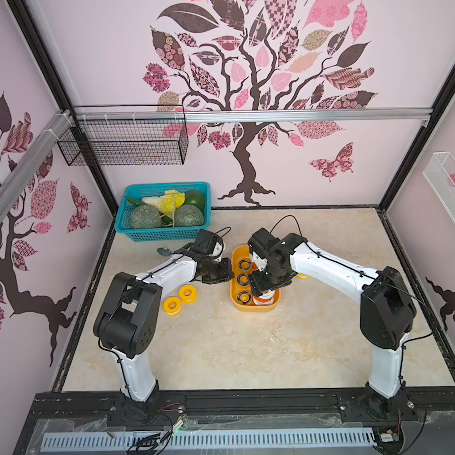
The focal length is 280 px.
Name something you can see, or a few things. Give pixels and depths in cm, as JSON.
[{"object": "yellow tape roll", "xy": [188, 294], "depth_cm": 95.9}, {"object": "black base rail", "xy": [100, 420], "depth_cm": 73.4}, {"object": "dark green avocado", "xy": [196, 197], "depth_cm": 115.8}, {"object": "teal plastic basket", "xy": [125, 229], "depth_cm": 108.7}, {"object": "yellow tape roll", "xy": [172, 306], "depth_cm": 93.3}, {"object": "yellow white cabbage toy", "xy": [166, 204], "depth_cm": 113.1}]
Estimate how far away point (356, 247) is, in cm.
111.3
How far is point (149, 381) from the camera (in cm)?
63.9
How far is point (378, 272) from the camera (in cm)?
52.8
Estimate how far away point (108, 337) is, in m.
0.50
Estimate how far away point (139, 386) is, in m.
0.60
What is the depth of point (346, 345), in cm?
86.5
